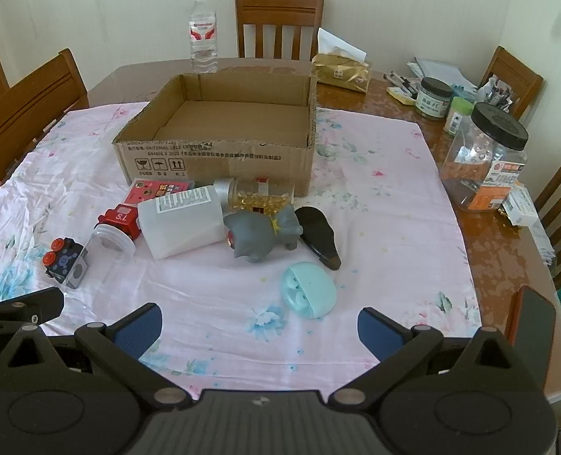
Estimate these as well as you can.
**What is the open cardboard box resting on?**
The table

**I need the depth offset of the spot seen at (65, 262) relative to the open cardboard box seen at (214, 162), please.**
-0.075m

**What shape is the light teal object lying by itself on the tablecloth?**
It is rounded, like a smooth oval.

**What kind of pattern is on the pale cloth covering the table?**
It has scattered pale blue and pink floral-looking patches.

